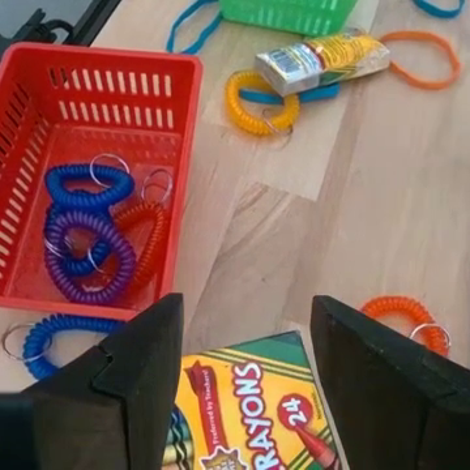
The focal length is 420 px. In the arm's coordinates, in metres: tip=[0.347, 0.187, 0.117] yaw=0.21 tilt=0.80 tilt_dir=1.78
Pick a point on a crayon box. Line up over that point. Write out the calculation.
Crayon box: at (250, 424)
Spot straight below the gripper: (237, 368)
Gap right in the picture ≈ 0.005 m
Gap up in the picture ≈ -0.025 m
Picture right, in the arm's axes = (cos(yaw), sin(yaw)) = (cos(0.21), sin(0.21)) = (0.978, 0.208)
Picture up, in the arm's axes = (-sin(yaw), cos(yaw)) = (-0.208, 0.978)
Move = gap right × picture right + gap up × picture up = 0.005 × (0.978, 0.208) + (-0.025) × (-0.208, 0.978) = (0.010, -0.023) m
Target = tip + move = (0.347, 0.187) + (0.010, -0.023) = (0.357, 0.164) m
Length of the move = √(0.010² + (-0.023)²) = 0.025 m
Lined up before moving (within 0.02 m)? 0.025 ≥ 0.02, so no
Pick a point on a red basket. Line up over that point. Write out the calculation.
Red basket: at (81, 103)
Spot straight below the gripper: (237, 368)
Gap right in the picture ≈ -0.096 m
Gap up in the picture ≈ 0.165 m
Picture right, in the arm's axes = (cos(yaw), sin(yaw)) = (cos(0.21), sin(0.21)) = (0.978, 0.208)
Picture up, in the arm's axes = (-sin(yaw), cos(yaw)) = (-0.208, 0.978)
Move = gap right × picture right + gap up × picture up = -0.096 × (0.978, 0.208) + 0.165 × (-0.208, 0.978) = (-0.128, 0.141) m
Target = tip + move = (0.347, 0.187) + (-0.128, 0.141) = (0.219, 0.328) m
Length of the move = √((-0.128)² + 0.141²) = 0.190 m
Lined up before moving (within 0.02 m)? 0.190 ≥ 0.02, so no
